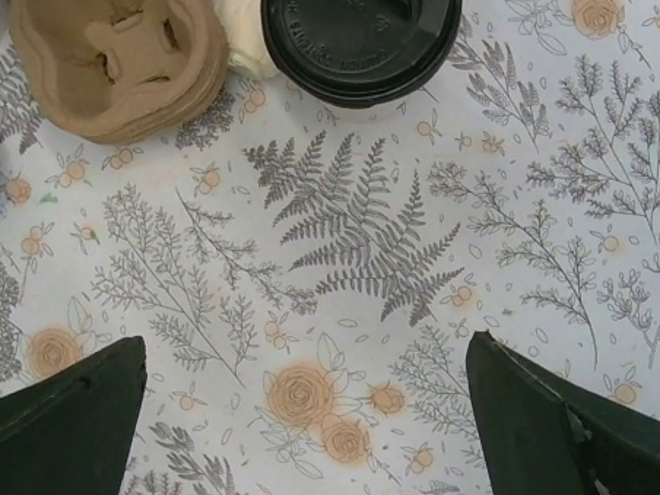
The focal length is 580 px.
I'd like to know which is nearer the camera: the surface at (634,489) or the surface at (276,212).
surface at (634,489)
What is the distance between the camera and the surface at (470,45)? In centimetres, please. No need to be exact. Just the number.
36
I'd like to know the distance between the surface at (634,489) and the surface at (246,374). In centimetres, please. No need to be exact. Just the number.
32
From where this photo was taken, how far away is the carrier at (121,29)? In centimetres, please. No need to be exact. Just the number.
35
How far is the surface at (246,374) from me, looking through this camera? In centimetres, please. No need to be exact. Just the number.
37
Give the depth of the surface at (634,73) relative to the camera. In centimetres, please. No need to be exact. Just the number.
36
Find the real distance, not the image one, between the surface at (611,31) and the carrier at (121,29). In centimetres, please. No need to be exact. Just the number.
30
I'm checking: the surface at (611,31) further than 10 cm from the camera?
yes
